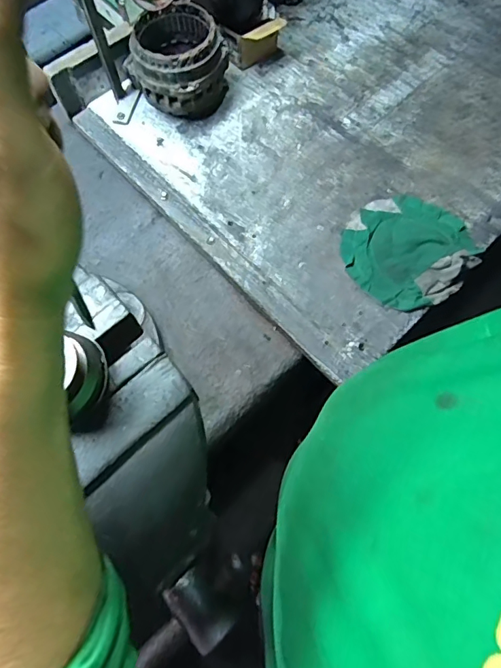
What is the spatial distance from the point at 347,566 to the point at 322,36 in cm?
77.7

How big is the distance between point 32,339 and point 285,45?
29.68 inches

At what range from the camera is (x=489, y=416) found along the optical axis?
0.843 ft

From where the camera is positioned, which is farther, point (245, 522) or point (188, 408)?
point (245, 522)

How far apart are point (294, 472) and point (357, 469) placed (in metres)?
0.092

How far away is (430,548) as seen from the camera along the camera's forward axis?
225 millimetres

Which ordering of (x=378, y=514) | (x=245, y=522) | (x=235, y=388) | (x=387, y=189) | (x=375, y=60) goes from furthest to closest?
(x=245, y=522) > (x=375, y=60) > (x=387, y=189) > (x=235, y=388) > (x=378, y=514)

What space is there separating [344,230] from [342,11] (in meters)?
0.451

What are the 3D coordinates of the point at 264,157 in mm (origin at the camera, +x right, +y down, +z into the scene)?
(19, -266, 652)

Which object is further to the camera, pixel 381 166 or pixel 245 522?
pixel 245 522

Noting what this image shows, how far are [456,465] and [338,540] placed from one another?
7.7 cm

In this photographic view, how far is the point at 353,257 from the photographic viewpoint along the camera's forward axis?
59.6 cm

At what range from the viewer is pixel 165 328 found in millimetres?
604

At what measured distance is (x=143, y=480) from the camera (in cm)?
31.6

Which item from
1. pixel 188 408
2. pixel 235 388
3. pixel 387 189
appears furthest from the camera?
pixel 387 189

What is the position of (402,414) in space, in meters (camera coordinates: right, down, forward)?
(0.093, 0.045, 0.304)

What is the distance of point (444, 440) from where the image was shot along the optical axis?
0.876 ft

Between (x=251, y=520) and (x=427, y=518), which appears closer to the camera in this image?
(x=427, y=518)

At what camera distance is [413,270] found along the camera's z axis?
23.43 inches

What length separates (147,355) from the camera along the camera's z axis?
315 millimetres

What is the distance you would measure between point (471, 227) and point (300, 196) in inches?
9.10

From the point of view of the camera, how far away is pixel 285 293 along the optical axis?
594 millimetres

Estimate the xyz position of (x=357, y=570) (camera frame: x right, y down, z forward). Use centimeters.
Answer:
(5.1, 11.0, 25.2)
